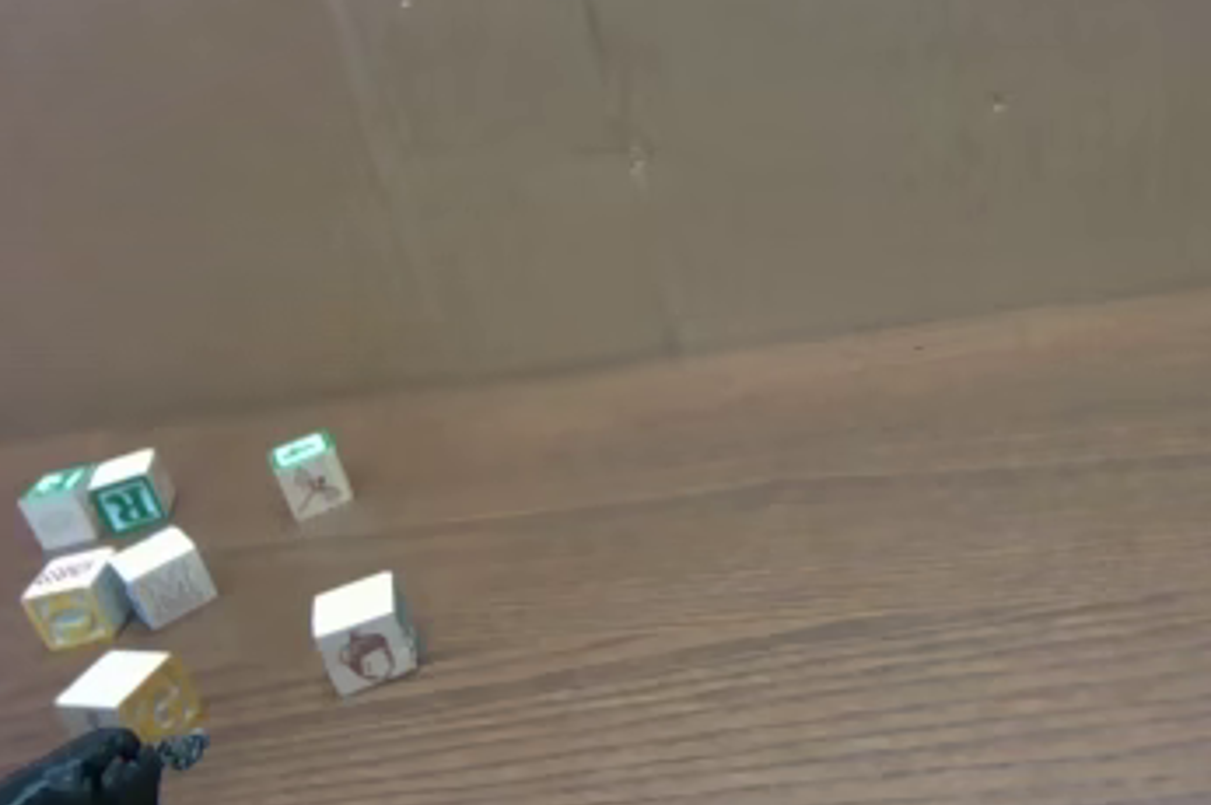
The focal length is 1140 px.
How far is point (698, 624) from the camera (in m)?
0.422
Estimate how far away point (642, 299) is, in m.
0.646
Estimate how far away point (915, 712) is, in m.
0.358
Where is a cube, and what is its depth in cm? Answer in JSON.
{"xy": [362, 617], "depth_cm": 41.8}
